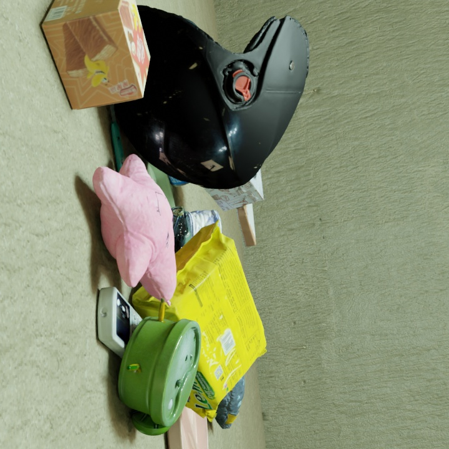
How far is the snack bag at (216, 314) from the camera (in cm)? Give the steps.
Edge pixels: (216, 223), (209, 418)
Real size ≈ 26.4 cm
Size in pixels = √((216 - 209)² + (418 - 223)²) = 195 px
Focal length ≈ 570 px
Depth = focal length · real size / size in pixels = 570 · 26.4 / 195 = 77.2 cm
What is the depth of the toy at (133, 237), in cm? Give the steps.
Edge pixels: (131, 154), (157, 299)
Real size ≈ 17.0 cm
Size in pixels = √((157 - 131)² + (299 - 154)²) = 147 px
Depth = focal length · real size / size in pixels = 570 · 17.0 / 147 = 65.9 cm
